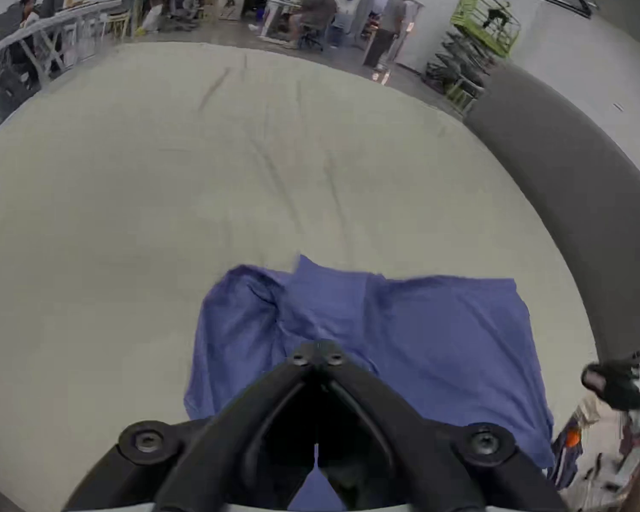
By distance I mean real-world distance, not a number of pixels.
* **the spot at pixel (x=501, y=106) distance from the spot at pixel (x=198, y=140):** 143.0 centimeters
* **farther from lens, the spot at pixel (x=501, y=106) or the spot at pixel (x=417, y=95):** The spot at pixel (x=417, y=95)
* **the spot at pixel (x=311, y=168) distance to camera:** 40.5 centimeters
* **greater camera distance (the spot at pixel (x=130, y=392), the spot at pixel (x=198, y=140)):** The spot at pixel (x=198, y=140)
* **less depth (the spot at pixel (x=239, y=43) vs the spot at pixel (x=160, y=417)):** The spot at pixel (x=160, y=417)
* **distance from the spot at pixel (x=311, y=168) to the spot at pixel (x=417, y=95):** 451.9 centimeters
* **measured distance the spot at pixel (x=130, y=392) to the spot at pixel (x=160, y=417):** 3.7 centimeters
